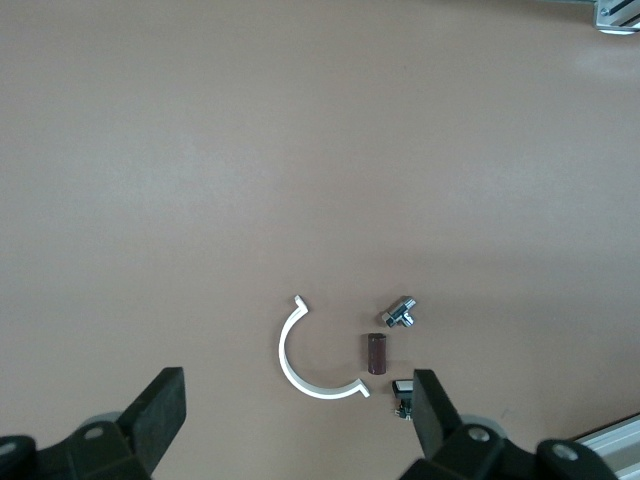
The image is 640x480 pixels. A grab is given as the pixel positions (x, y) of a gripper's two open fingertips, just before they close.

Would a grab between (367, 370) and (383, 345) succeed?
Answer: No

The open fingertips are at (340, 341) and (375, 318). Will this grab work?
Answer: No

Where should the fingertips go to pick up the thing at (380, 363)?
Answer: [[360, 351], [388, 352]]

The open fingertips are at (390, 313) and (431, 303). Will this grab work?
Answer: No

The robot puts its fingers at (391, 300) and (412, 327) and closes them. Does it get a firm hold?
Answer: Yes

